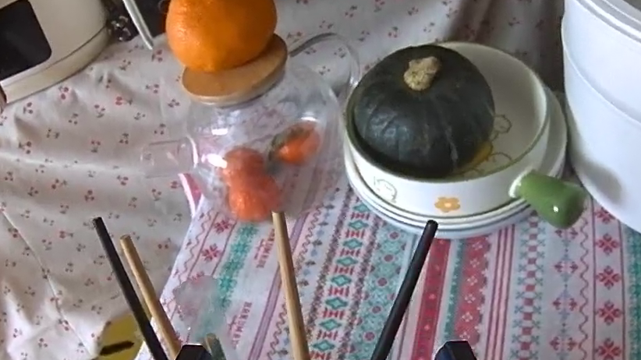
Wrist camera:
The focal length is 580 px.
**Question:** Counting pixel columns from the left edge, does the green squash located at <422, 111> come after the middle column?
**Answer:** Yes.

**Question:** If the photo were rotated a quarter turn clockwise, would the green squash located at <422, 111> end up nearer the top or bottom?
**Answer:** Bottom.

